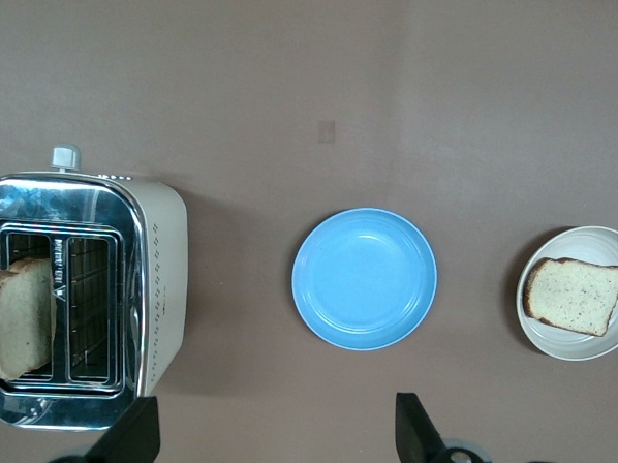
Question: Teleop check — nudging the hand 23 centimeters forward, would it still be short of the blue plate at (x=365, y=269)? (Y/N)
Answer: Y

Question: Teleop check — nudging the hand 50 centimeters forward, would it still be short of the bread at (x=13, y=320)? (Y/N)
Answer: N

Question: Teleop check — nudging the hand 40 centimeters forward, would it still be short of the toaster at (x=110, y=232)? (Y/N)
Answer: N

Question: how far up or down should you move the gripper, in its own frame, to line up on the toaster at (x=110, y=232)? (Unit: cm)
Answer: It's 6.3 centimeters up.

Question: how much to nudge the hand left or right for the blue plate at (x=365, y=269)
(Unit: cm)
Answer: 9.3 centimeters right, approximately.

